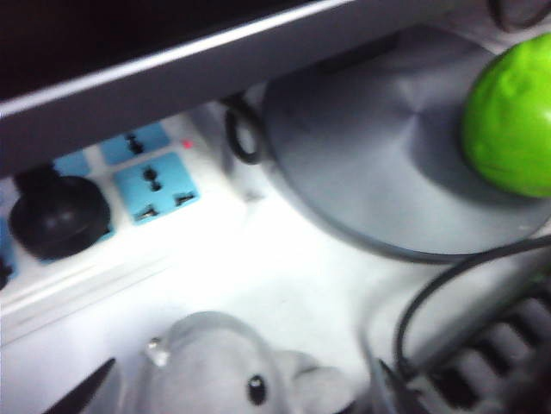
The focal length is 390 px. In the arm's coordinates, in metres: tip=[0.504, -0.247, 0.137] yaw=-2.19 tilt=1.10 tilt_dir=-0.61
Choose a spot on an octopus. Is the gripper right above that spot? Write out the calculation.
Octopus: at (227, 371)
Going straight down, the gripper lands at: (253, 389)
Offset right in the image ≈ -0.008 m
Offset up in the image ≈ 0.004 m
Image right, in the arm's axes = (cos(yaw), sin(yaw)) = (cos(-2.19), sin(-2.19)) = (-0.580, -0.814)
Image up, in the arm's axes = (-sin(yaw), cos(yaw)) = (0.814, -0.580)
Move = offset right × image right + offset up × image up = -0.008 × (-0.580, -0.814) + 0.004 × (0.814, -0.580) = (0.008, 0.004) m
Goal = tip + move = (0.504, -0.247) + (0.008, 0.004) = (0.512, -0.243) m
Length of the move = √(0.008² + 0.004²) = 0.009 m
Lined up (within 0.02 m)? 0.009 < 0.02, so yes
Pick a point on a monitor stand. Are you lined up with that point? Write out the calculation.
Monitor stand: at (386, 172)
Going straight down, the gripper lands at: (253, 389)
Offset right in the image ≈ 0.068 m
Offset up in the image ≈ 0.126 m
Image right, in the arm's axes = (cos(yaw), sin(yaw)) = (cos(-2.19), sin(-2.19)) = (-0.580, -0.814)
Image up, in the arm's axes = (-sin(yaw), cos(yaw)) = (0.814, -0.580)
Move = offset right × image right + offset up × image up = 0.068 × (-0.580, -0.814) + 0.126 × (0.814, -0.580) = (0.063, -0.128) m
Goal = tip + move = (0.504, -0.247) + (0.063, -0.128) = (0.567, -0.375) m
Length of the move = √(0.063² + (-0.128)²) = 0.143 m
Lined up (within 0.02 m)? 0.143 ≥ 0.02, so no
